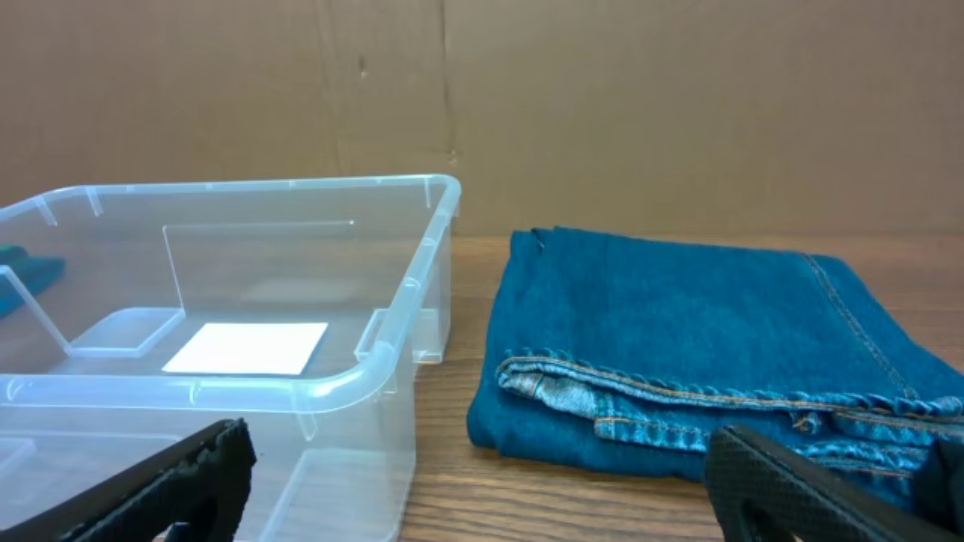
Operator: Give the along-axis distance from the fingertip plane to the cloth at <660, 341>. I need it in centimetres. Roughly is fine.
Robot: 22
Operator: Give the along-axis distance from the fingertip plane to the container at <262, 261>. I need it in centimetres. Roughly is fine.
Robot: 36
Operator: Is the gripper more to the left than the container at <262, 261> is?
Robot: no
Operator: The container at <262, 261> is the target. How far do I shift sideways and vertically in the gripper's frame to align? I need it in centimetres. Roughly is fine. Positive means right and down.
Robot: [-21, +12]
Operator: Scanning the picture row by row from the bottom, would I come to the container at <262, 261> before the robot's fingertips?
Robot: no
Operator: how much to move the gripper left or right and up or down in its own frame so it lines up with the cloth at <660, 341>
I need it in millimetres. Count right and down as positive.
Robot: [+126, +115]
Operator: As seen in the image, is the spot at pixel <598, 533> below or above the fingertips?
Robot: below
